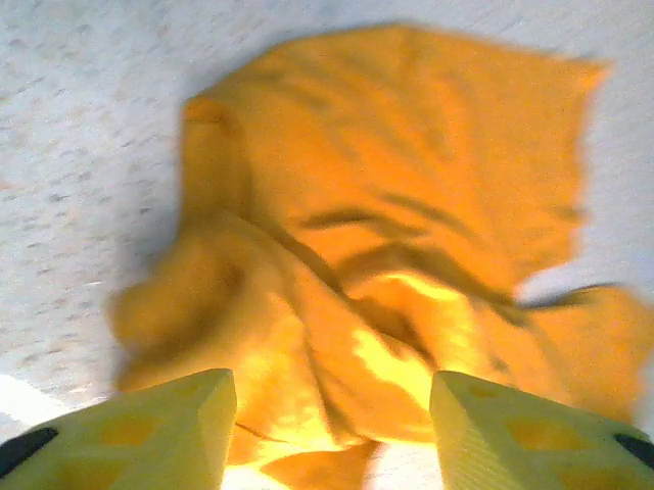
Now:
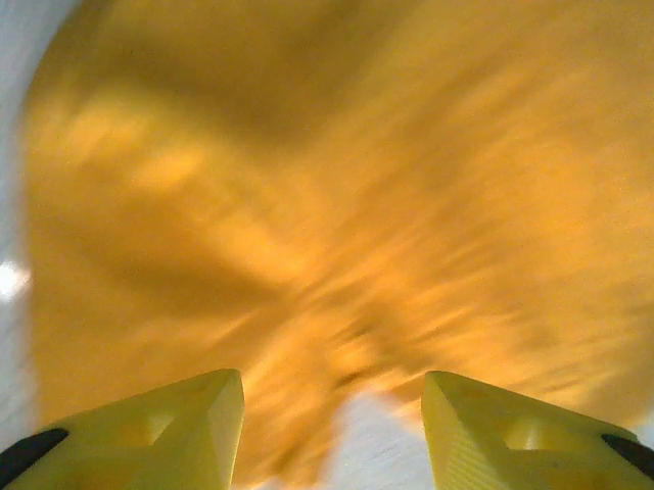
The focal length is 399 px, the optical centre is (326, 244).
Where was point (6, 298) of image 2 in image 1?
hidden
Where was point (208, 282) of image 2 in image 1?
hidden
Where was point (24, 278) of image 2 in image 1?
hidden
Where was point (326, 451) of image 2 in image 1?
out of view
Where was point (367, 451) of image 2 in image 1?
out of view
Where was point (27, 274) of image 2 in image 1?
hidden
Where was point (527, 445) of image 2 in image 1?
on the gripper
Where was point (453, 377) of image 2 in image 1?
on the gripper
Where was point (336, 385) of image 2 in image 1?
out of view
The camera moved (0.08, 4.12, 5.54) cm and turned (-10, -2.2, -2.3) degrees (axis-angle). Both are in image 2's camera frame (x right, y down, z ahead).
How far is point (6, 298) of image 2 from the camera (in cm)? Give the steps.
Same point in image 1: hidden, so can't triangulate
Depth by eye ≈ 15.2 cm
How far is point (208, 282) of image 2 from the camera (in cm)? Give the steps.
Same point in image 1: hidden, so can't triangulate
Depth by eye ≈ 18.1 cm
